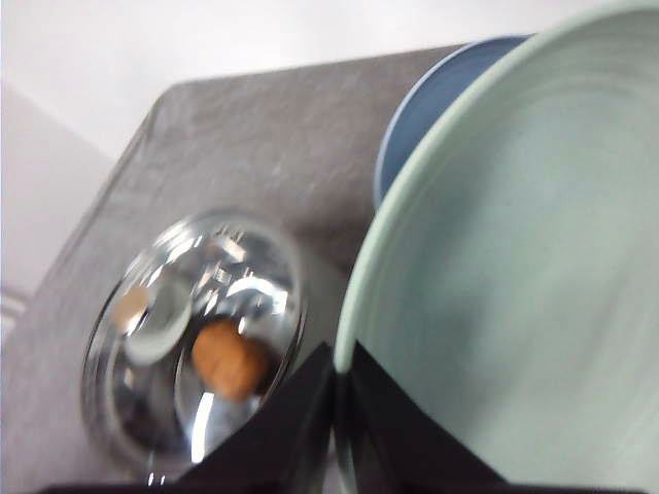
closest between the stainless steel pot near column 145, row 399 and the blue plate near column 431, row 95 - The blue plate
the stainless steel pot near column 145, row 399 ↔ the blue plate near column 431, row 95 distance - 37cm
